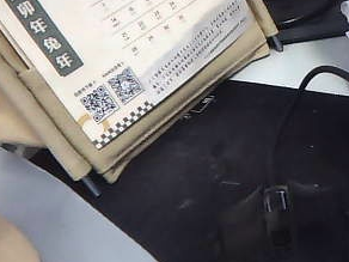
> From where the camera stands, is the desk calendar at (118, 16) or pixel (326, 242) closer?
Pixel (326, 242) is closest.
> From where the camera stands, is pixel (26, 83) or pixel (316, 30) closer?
Pixel (26, 83) is closest.
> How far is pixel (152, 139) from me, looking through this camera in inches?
About 14.1 in.
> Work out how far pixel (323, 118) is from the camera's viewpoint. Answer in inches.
Estimated at 13.0 in.
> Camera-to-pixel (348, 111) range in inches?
I'd say 12.8 in.
